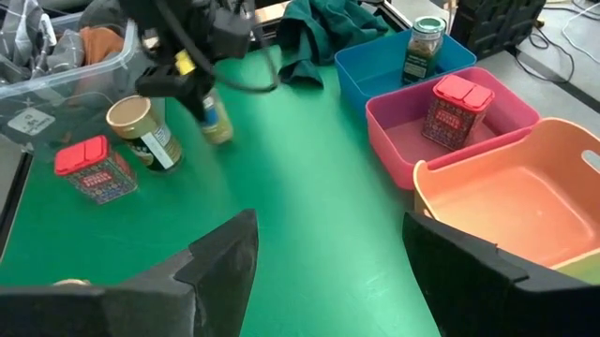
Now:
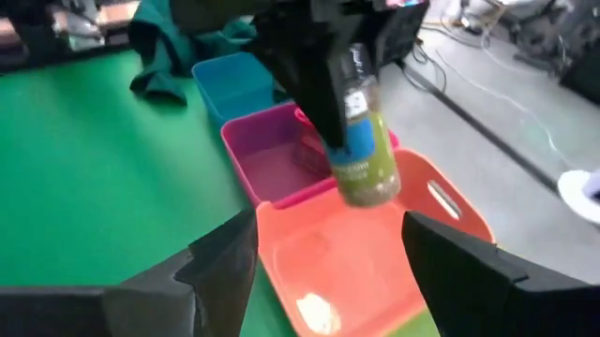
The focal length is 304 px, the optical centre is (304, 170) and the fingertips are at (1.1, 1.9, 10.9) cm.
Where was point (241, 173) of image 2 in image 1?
[388, 141]
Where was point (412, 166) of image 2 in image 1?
[562, 136]
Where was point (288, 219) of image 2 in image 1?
[439, 179]
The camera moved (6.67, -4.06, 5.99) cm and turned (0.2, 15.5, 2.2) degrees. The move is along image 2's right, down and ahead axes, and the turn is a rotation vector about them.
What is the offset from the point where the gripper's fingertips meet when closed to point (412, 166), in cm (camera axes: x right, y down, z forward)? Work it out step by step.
In image 1: (562, 136)
Lens distortion: small, but the parallax is too slight for a reliable depth
Depth ~ 34.2 cm
Right of the camera = (x - centre x) * depth / focal length = (412 - 304) * 34.2 / 304 = 12.2 cm
Down from the camera = (y - centre y) * depth / focal length = (166 - 170) * 34.2 / 304 = -0.5 cm
From the fingertips = (right, down, depth) - fingertips = (12.2, -0.5, 34.2) - (1.1, 1.9, 10.9) = (11.1, -2.4, 23.3) cm
If I closed now, would that point be between the fingertips? no
